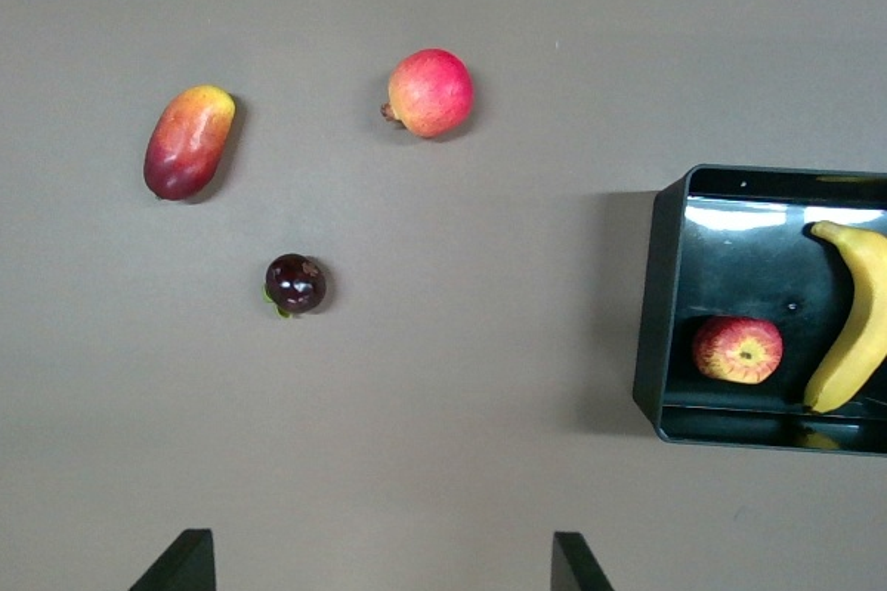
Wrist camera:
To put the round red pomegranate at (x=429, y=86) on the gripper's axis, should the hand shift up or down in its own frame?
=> up
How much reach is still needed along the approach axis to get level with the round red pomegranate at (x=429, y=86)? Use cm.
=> around 36.5 centimetres
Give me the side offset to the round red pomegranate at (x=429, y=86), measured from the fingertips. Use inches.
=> right 0.8 inches
